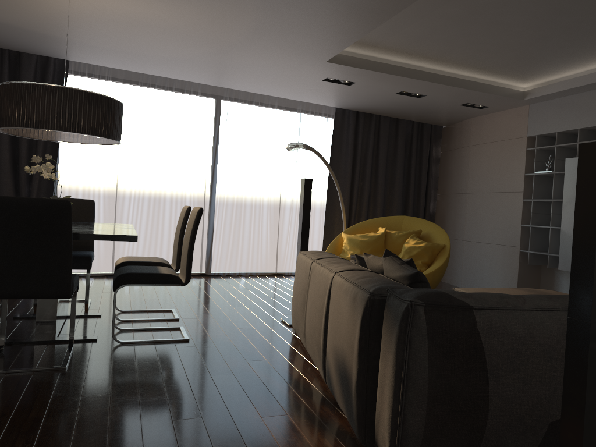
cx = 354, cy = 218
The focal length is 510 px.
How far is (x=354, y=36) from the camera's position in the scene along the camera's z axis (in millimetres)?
4385

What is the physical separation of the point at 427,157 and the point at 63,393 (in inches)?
259

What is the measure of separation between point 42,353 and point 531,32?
4.51m

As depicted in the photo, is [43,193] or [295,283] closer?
[295,283]

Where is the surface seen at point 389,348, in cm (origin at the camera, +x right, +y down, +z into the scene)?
(14, 50, 197)

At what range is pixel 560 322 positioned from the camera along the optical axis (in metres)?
2.03

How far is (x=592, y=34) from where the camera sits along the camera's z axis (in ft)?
14.7

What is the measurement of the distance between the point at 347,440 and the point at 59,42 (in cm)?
488

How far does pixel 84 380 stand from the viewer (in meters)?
2.76

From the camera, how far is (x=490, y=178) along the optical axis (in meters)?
7.04

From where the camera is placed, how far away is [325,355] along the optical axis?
112 inches

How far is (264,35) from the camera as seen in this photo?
449cm

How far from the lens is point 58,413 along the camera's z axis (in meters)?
2.32

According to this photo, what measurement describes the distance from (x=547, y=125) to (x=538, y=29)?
6.29 feet

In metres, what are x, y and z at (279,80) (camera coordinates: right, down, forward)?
(-0.88, -1.62, 6.04)

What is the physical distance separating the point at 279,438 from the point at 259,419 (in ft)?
0.73

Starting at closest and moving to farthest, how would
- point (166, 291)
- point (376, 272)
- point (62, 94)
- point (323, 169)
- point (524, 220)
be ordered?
point (376, 272)
point (62, 94)
point (166, 291)
point (524, 220)
point (323, 169)

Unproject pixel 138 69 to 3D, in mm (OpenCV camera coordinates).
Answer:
(-2498, -1727, 5941)

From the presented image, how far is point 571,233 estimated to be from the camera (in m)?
5.73

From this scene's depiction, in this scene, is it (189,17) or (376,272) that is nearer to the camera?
(376,272)

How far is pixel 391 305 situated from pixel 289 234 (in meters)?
5.75

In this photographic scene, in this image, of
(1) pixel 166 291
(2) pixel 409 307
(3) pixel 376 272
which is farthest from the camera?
(1) pixel 166 291

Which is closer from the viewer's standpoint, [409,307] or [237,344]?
[409,307]
